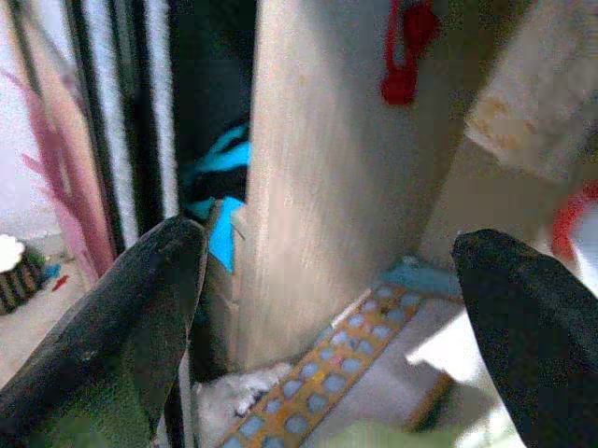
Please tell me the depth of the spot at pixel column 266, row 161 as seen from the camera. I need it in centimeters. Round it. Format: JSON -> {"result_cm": 39}
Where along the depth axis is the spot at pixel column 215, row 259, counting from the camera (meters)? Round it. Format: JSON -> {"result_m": 0.53}
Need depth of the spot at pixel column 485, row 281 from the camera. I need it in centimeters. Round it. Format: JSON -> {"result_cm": 8}
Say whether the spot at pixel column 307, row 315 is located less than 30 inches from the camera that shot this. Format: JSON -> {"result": true}
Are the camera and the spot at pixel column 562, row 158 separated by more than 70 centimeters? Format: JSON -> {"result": false}
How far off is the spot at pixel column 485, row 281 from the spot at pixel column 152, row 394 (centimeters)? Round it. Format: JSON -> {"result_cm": 7}
